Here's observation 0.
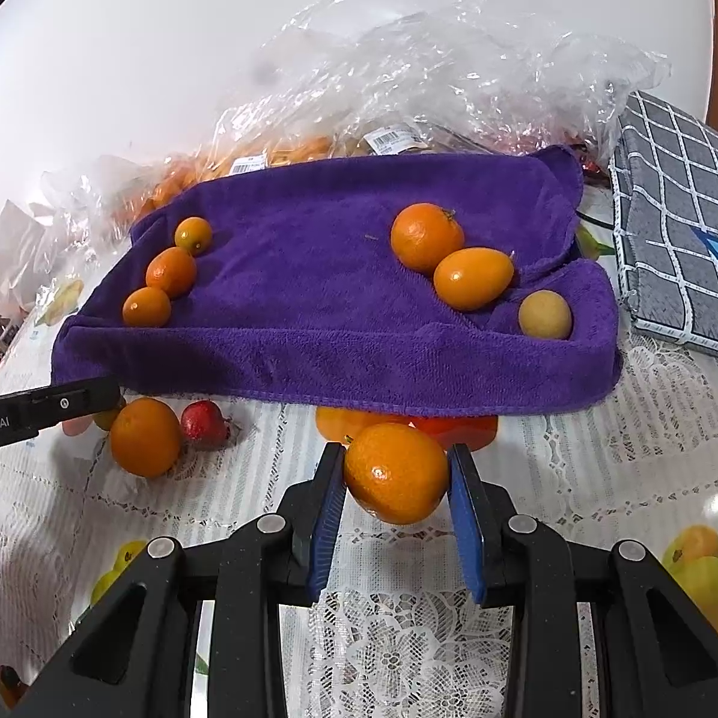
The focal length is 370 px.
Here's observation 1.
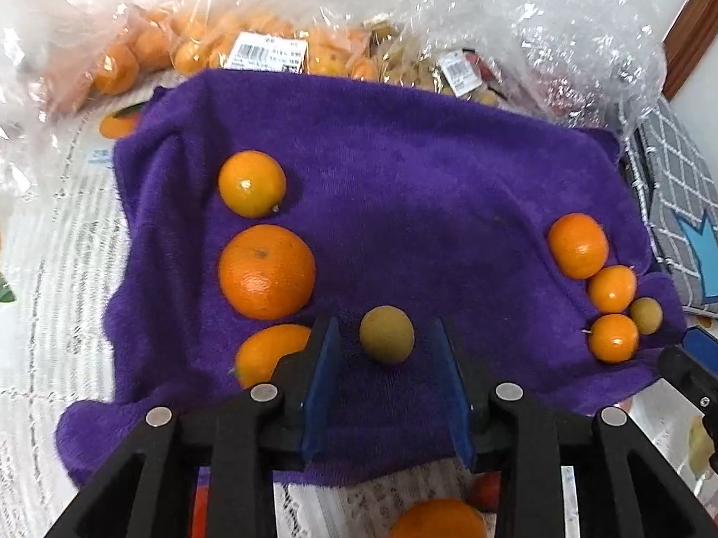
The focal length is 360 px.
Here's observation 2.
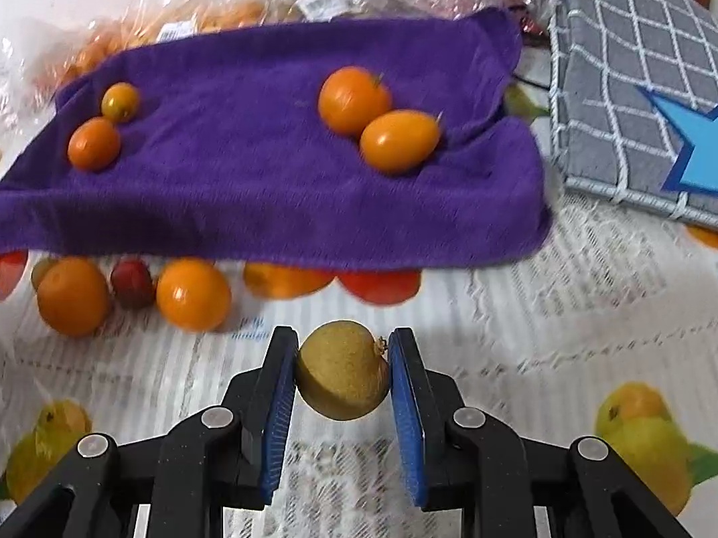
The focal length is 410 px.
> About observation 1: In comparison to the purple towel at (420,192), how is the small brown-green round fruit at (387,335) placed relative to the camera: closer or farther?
Closer.
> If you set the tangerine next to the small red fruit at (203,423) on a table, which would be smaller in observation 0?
The small red fruit.
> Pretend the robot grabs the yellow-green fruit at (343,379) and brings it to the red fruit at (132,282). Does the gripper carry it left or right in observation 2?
Left.
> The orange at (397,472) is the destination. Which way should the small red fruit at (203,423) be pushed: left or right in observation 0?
Right.
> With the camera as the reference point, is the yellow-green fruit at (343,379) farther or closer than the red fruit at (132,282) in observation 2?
Closer.
